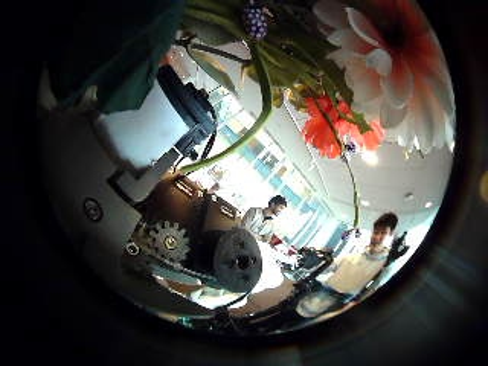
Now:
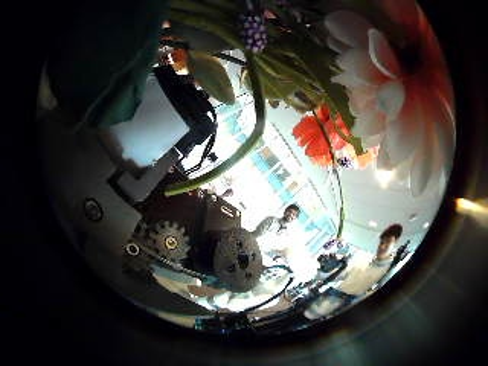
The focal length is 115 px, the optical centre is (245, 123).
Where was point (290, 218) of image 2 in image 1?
[273, 208]
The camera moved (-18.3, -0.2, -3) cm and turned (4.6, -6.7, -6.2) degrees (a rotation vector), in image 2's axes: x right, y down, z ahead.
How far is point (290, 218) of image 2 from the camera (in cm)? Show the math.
In image 1: (273, 208)
Lens distortion: too large to triangulate
Depth by eye ≈ 103.4 cm
